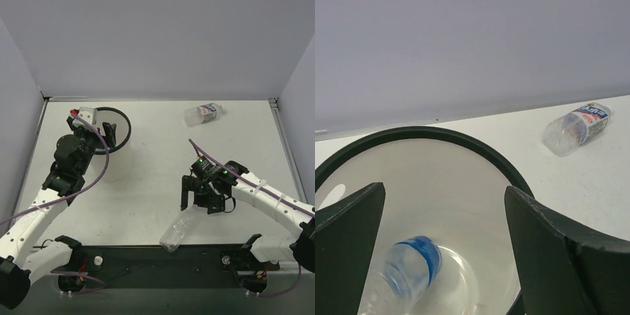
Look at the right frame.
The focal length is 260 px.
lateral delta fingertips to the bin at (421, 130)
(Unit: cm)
left: 2.6 cm
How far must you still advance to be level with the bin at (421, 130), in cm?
approx. 10.1 cm
